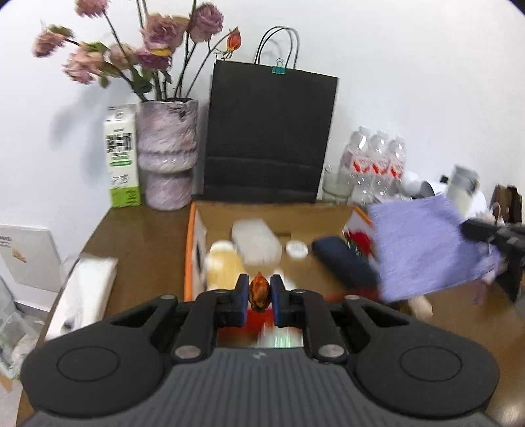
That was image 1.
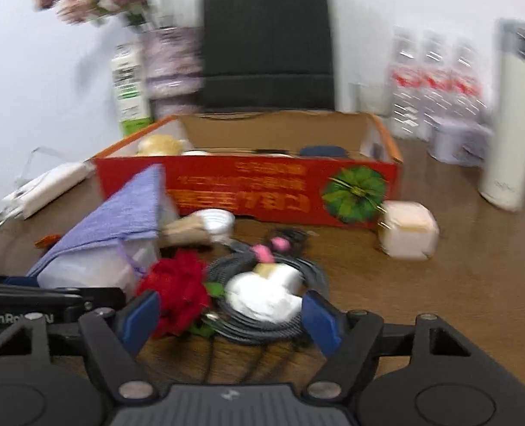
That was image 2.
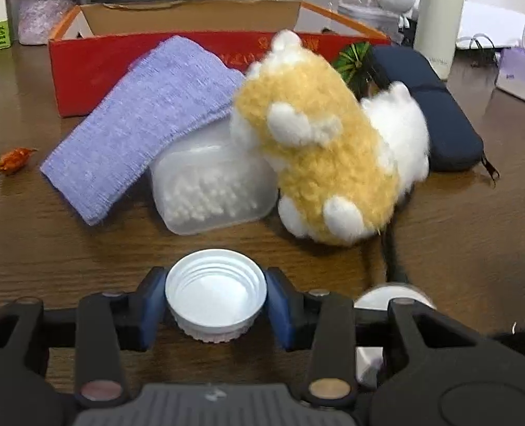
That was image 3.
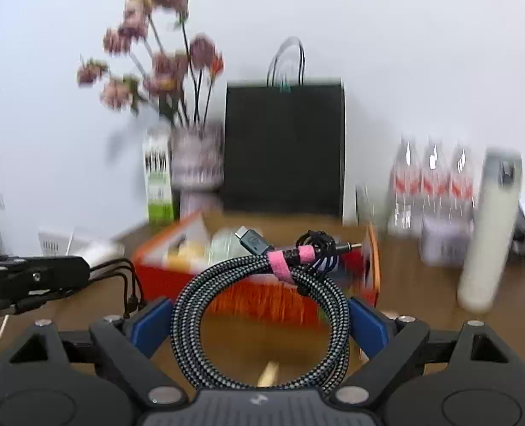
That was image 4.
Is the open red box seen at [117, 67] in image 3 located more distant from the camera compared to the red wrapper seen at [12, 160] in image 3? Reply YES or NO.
YES

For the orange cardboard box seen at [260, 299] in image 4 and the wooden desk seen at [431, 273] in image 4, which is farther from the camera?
wooden desk

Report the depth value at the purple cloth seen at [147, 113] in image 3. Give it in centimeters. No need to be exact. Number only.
23

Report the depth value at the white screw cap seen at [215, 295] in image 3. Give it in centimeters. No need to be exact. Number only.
14

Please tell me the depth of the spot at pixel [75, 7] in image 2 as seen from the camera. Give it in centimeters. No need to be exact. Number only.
45

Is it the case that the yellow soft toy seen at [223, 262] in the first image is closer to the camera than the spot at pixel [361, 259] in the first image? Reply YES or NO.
YES

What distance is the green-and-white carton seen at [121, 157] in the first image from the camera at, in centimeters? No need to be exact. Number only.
47

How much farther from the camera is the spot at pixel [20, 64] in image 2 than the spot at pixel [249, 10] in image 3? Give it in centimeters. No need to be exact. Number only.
29

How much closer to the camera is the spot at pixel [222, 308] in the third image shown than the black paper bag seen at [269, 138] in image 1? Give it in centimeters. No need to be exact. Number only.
35

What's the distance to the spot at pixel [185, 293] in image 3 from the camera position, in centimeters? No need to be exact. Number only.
14

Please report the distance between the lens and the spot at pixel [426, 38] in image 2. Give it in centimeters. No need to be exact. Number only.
53

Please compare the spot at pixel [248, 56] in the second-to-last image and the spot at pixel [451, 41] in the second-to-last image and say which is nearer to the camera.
spot at pixel [248, 56] in the second-to-last image

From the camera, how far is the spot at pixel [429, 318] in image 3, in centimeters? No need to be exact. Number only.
9

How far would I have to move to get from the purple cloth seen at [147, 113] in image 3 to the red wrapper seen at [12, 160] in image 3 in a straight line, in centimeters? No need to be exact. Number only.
11

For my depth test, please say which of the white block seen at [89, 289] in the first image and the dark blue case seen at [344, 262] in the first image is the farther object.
dark blue case

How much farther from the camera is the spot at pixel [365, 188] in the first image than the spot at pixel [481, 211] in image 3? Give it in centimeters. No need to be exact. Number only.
39

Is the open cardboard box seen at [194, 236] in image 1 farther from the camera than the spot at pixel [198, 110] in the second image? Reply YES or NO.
NO

